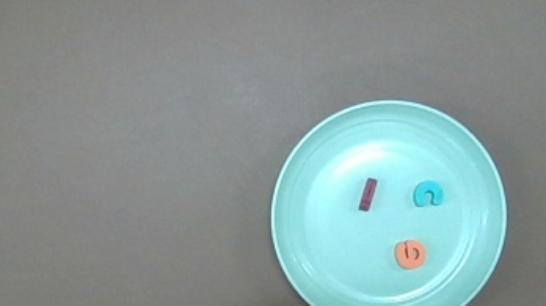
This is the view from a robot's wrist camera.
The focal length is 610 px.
> How wide should I open the fingers to get around the green plate (m)? Answer in JSON.
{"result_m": 0.195}
